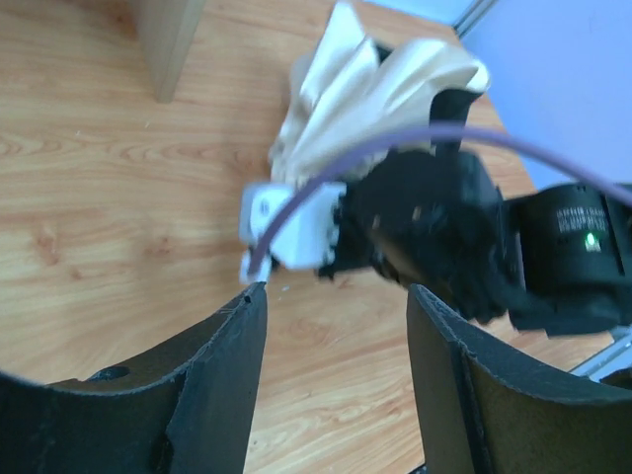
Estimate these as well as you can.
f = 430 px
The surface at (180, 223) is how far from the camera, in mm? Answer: 416mm
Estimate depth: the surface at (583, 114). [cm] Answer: 76.3cm
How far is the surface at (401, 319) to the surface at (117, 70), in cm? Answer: 41.2cm
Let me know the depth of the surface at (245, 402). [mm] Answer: 110mm
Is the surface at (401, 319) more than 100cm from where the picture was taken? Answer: no
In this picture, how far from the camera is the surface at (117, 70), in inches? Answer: 17.9in
